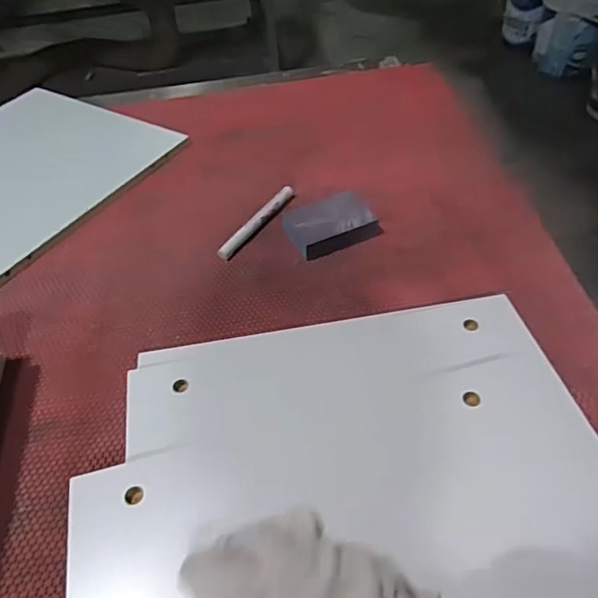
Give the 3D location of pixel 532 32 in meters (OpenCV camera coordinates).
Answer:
(0.983, -1.119, 2.170)

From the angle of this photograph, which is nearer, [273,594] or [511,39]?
[273,594]

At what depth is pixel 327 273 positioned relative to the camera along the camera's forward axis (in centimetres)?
60.4

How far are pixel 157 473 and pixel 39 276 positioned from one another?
0.34m

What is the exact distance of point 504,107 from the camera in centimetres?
216.4

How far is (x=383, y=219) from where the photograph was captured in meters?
0.67

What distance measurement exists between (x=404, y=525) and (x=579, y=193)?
1.89 metres

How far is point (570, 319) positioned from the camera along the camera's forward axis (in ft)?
1.74

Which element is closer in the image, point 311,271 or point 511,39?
point 311,271

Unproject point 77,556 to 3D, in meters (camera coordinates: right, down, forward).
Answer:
(-0.162, 0.188, 0.377)

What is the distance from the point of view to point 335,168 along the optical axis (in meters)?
0.72

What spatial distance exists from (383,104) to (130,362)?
21.02 inches

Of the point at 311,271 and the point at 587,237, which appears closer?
the point at 311,271

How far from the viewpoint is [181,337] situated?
563mm

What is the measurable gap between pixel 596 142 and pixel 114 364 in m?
2.02

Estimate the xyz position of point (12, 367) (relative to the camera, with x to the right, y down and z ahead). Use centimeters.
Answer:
(-30.4, 7.3, 54.8)

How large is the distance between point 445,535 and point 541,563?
0.216 feet

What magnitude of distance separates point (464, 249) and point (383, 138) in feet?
0.74

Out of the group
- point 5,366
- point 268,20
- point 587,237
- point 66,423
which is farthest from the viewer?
point 268,20

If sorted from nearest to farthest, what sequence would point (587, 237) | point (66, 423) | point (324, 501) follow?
point (324, 501)
point (66, 423)
point (587, 237)

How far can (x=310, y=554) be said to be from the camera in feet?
1.04

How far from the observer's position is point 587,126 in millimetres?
1959

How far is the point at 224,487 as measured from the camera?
42.8 centimetres
